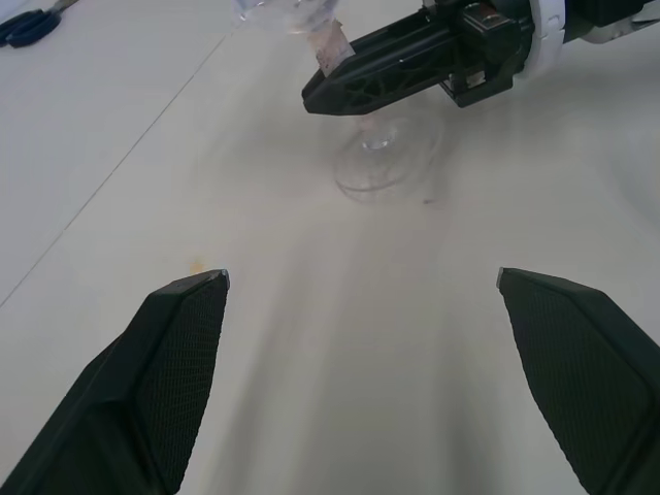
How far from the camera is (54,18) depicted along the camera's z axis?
1.683 feet

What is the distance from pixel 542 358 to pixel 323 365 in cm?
10.7

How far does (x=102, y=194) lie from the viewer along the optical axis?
0.277m

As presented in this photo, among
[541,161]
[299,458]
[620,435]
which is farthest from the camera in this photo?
[541,161]

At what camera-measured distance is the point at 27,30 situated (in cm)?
50.4

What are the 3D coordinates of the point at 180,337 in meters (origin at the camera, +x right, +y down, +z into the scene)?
(-0.026, 0.015, 0.073)

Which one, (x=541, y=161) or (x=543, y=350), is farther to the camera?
(x=541, y=161)

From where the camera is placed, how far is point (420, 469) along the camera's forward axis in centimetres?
14.3

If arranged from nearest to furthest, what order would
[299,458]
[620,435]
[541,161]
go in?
[620,435] < [299,458] < [541,161]

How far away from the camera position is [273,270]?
0.209 m

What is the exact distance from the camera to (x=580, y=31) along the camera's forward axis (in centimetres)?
17.2

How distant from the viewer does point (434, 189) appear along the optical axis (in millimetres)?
218

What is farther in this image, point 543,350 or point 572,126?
point 572,126

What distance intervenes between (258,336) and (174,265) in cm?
7.0

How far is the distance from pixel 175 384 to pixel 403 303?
0.128 m

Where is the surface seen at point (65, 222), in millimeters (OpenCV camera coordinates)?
(-174, -19, 268)

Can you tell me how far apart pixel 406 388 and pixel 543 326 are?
0.088m

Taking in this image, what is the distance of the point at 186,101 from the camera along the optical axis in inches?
13.03

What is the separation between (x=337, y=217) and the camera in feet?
0.725

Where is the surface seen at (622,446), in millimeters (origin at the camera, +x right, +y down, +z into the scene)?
(45, 30, 62)

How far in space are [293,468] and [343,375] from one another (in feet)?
0.130
